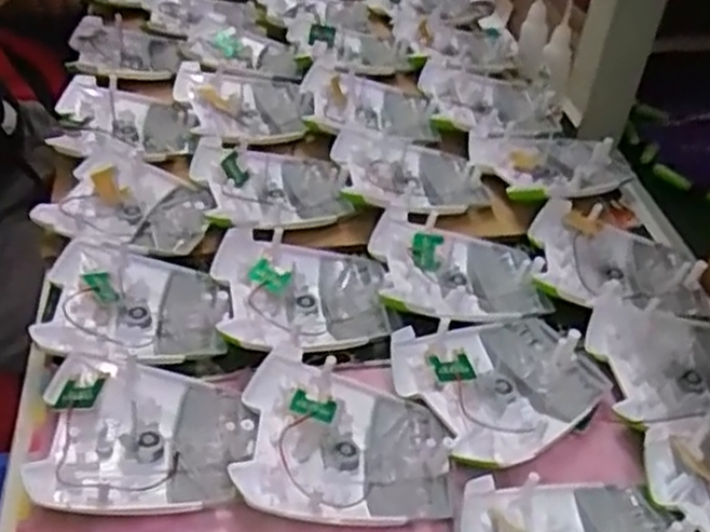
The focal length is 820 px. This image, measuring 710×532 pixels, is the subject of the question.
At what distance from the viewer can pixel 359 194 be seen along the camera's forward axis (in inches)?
22.19

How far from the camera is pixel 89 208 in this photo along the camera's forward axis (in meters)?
0.548

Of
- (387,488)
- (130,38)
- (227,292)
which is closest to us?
(387,488)

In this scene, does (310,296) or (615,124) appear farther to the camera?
(615,124)

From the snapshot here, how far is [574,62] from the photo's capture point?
2.202 ft

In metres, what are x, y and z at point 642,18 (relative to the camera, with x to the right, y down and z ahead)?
(0.214, -0.184, 0.621)

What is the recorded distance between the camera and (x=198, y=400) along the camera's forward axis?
0.441 meters

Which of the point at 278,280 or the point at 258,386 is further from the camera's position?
the point at 278,280

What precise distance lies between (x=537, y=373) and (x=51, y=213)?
32.1cm

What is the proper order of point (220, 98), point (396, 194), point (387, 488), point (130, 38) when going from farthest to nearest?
point (130, 38) > point (220, 98) > point (396, 194) > point (387, 488)

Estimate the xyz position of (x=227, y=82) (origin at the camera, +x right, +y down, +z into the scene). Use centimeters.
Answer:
(-10.6, -15.1, 67.7)

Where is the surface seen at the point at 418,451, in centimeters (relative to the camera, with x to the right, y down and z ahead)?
(3.2, 9.5, 42.1)

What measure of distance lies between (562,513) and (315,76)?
0.418m

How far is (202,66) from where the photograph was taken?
2.210ft

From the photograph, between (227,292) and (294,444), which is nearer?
(294,444)

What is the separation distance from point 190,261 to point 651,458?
11.57 inches

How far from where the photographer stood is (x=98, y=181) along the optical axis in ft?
1.829

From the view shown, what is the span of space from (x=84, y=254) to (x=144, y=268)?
0.037 m

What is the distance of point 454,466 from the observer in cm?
41.6

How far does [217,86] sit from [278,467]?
0.373 metres

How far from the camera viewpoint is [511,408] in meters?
0.452

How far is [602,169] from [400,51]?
223 mm

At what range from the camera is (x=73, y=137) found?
59.3 centimetres
